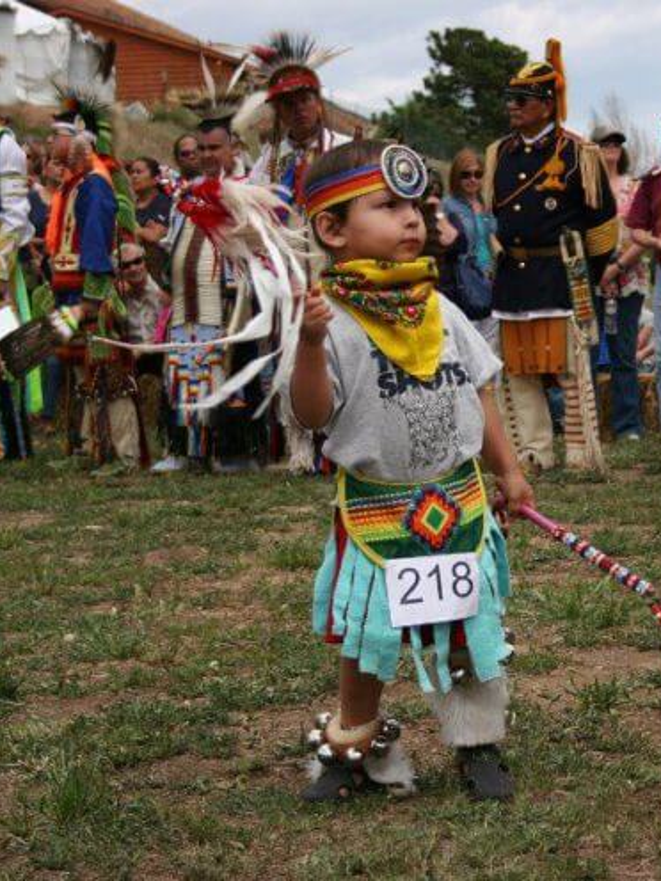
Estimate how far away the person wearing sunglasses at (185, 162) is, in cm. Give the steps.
Opposite edges: (183, 134), (189, 181)
Real span ≈ 29.6 cm
Span in the image = √((189 − 183)² + (181 − 134)²) = 47 px
Focal length ≈ 1610 px
Depth = focal length × real span / span in the image = 1610 × 29.6 / 47 = 1014.0 cm
